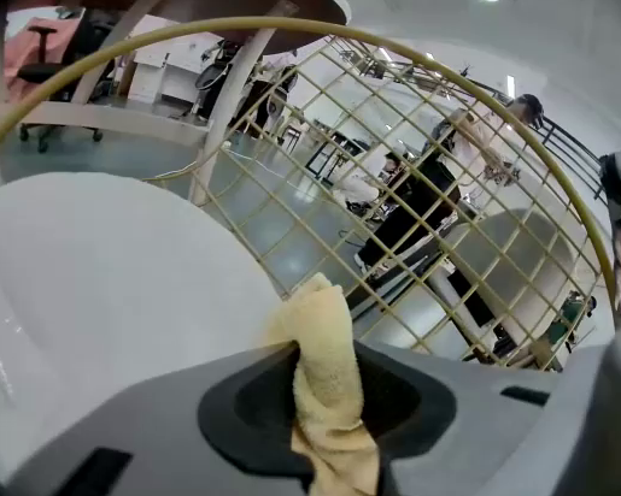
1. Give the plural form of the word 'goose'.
The plural of 'goose' is 'geese'.
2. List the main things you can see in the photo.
A yellowish cloth held in a gripper, a gold wire basket, a smooth white surface, an office chair, and people working in the background.
3. I want to know how far the cloth at (328, 390) is from the camera. Roughly is fine. Answer in a sentence.
The depth is 8 cm.
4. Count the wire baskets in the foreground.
One
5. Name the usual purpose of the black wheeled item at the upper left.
Sitting on
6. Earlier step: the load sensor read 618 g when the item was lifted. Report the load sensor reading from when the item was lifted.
The load sensor read 618 g.
